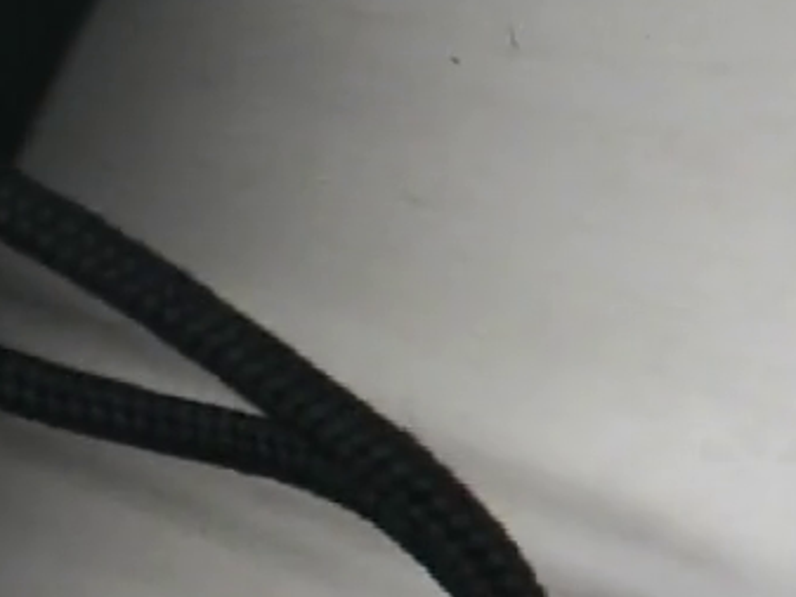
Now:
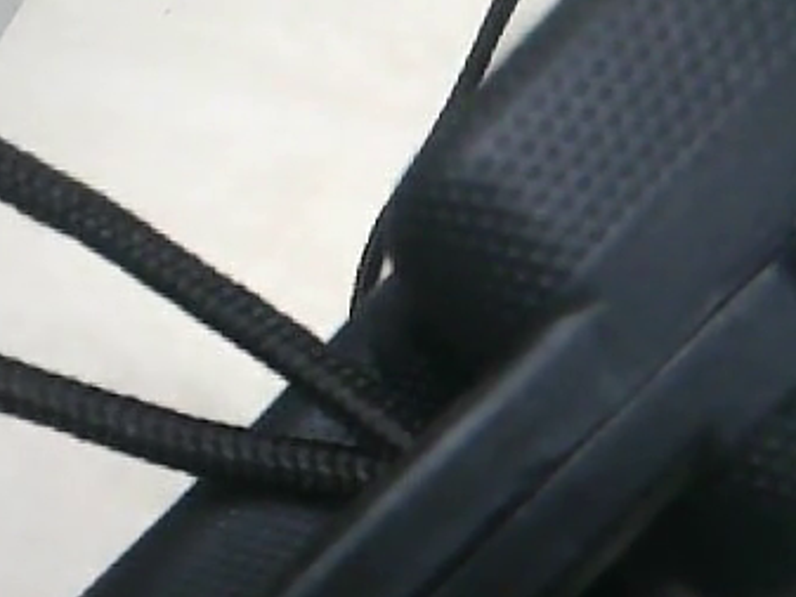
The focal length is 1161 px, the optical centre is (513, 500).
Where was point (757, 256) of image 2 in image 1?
out of view
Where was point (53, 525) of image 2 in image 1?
out of view
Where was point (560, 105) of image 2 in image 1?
out of view
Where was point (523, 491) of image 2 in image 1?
out of view
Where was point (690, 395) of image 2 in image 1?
out of view
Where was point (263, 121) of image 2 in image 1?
out of view
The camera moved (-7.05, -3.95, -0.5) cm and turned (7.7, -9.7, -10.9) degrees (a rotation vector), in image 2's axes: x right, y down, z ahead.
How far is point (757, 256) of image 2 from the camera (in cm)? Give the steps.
Match in image 1: out of view, so can't triangulate
Depth by eye: about 8.9 cm
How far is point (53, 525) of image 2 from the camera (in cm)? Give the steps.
Match in image 1: out of view, so can't triangulate
Depth by eye: about 43.4 cm
